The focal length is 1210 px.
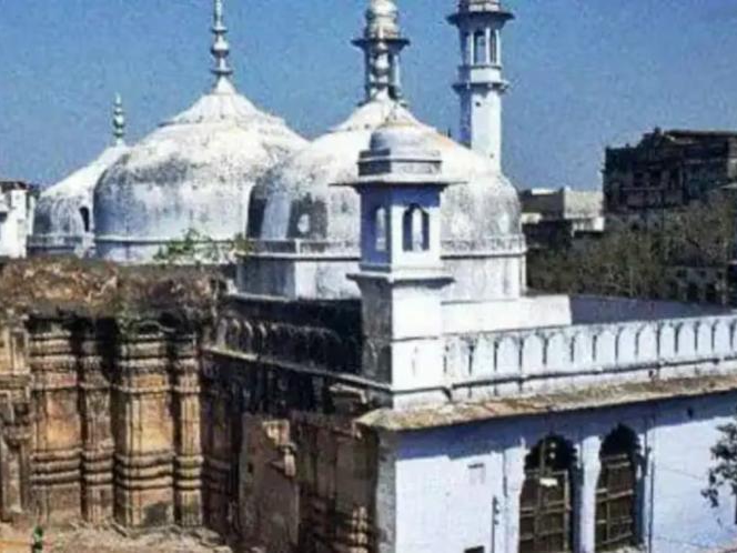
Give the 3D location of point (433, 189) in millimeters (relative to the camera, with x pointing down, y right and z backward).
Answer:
(-964, 718, -13354)

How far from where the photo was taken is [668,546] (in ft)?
49.5

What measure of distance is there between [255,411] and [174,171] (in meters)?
6.48

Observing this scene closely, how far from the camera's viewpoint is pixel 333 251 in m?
16.3

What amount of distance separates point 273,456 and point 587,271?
23.8 meters

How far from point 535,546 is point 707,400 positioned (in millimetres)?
3068

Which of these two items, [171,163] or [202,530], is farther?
[171,163]

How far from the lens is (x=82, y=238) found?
25.1 m

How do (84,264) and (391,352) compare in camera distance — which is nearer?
(391,352)

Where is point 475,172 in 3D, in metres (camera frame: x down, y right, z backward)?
(-1.45, 1.50, -16.91)

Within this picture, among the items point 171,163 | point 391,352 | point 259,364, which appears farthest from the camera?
point 171,163

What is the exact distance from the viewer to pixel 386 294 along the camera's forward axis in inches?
508

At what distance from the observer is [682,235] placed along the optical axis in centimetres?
3556

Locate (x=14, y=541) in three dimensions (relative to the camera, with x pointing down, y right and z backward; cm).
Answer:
(361, -483, -1647)

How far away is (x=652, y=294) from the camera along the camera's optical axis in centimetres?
3528

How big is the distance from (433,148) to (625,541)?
214 inches

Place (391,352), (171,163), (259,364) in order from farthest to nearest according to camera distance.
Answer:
(171,163) > (259,364) > (391,352)

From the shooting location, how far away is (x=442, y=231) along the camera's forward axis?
641 inches

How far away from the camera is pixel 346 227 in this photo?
53.9 ft

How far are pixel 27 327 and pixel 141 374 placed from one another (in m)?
1.81

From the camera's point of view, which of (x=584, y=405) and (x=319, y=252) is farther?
(x=319, y=252)

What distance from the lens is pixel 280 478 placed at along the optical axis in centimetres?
1497

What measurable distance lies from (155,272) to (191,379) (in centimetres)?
170
